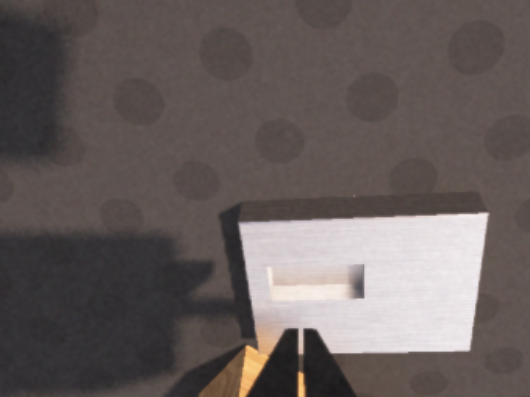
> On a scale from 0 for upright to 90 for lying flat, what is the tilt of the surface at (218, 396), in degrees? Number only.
0
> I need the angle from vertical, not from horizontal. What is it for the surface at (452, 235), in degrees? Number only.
90
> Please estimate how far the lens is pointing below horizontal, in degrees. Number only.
57
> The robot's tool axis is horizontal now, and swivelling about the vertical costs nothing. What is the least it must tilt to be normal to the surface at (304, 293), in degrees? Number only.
5
